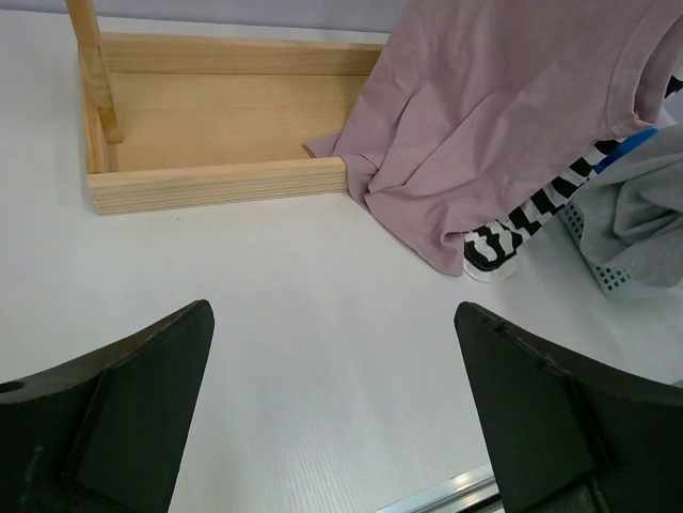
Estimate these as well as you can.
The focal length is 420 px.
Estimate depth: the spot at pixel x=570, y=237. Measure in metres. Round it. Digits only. 0.63
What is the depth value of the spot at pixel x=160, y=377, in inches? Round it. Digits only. 4
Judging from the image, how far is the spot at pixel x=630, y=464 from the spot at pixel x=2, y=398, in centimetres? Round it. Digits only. 10
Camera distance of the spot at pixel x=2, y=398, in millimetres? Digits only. 66
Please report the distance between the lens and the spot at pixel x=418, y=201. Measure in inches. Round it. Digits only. 22
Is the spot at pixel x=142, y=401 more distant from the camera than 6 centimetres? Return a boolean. True
